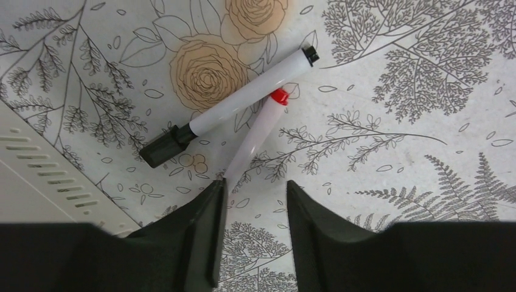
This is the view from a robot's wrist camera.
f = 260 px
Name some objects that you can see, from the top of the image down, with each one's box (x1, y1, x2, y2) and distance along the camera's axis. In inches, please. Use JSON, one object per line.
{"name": "black marker", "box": [139, 46, 319, 168], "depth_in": 5.4}
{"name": "red marker", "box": [224, 89, 289, 191], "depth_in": 5.2}
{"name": "white plastic basket", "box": [0, 102, 139, 237], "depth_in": 5.5}

